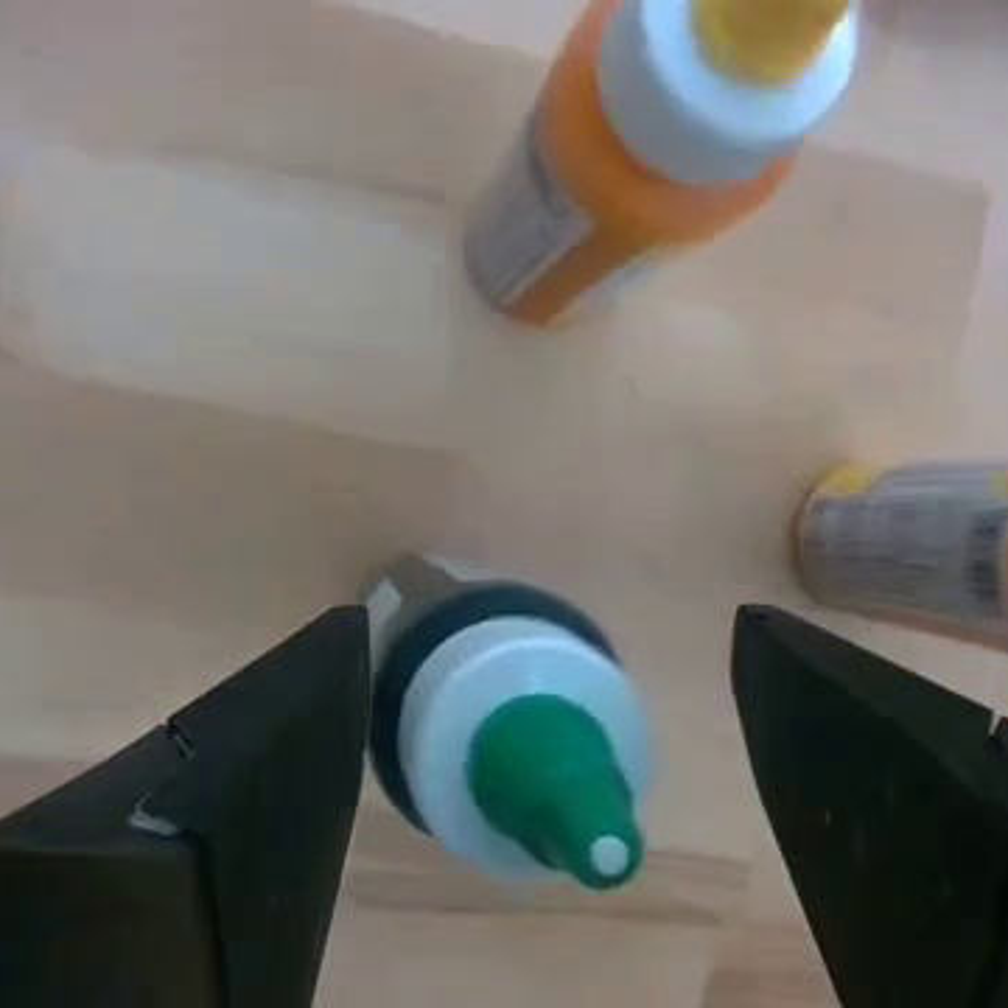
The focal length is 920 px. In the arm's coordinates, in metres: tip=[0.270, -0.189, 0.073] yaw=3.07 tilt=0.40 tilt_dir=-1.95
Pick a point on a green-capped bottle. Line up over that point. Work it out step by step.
Green-capped bottle: at (505, 735)
Going straight down, the gripper lands at: (574, 653)
Offset right in the image: about -0.009 m
Offset up in the image: about -0.008 m
Image right, in the arm's axes = (cos(yaw), sin(yaw)) = (cos(3.07), sin(3.07)) = (-0.997, 0.072)
Image up, in the arm's axes = (-sin(yaw), cos(yaw)) = (-0.072, -0.997)
Move = offset right * image right + offset up * image up = -0.009 * (-0.997, 0.072) + (-0.008) * (-0.072, -0.997) = (0.010, 0.007) m
Target = tip + move = (0.270, -0.189) + (0.010, 0.007) = (0.280, -0.182) m
Length of the move = sqrt(0.010^2 + 0.007^2) = 0.012 m
Already lined up (within 0.02 m)? 0.012 < 0.02, so yes
